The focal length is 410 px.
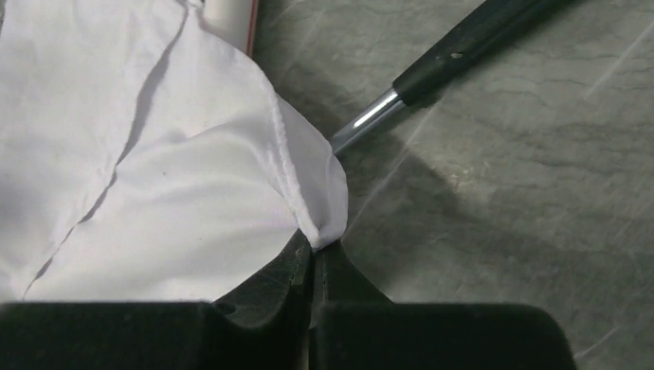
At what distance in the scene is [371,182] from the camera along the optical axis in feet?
0.592

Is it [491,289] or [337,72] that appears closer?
[491,289]

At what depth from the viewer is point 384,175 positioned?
0.579ft

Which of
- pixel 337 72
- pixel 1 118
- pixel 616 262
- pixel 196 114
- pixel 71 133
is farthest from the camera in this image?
pixel 1 118

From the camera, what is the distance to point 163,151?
0.249 m

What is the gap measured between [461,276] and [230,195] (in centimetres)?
12.0

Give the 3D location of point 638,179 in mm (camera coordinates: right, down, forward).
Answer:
(98, -2, 126)

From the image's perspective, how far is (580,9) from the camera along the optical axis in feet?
0.436

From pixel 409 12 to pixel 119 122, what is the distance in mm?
217

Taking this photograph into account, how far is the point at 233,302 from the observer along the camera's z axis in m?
0.077

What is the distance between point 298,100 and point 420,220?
84 mm

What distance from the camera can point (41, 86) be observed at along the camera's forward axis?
360mm

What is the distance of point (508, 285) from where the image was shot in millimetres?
149

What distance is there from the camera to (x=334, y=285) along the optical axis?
0.087 meters

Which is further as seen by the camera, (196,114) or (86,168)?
(86,168)

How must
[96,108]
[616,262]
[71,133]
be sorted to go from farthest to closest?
1. [71,133]
2. [96,108]
3. [616,262]

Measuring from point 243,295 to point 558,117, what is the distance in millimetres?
120

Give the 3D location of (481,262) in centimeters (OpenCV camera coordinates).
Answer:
(5.9, 2.9, 15.4)

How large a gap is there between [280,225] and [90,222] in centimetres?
19.5

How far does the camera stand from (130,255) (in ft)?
0.899

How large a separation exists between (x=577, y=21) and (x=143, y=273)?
26.6 cm

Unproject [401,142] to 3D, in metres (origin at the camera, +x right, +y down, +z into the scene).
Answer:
(0.031, -0.018, 0.172)

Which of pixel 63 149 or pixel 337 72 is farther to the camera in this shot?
pixel 63 149
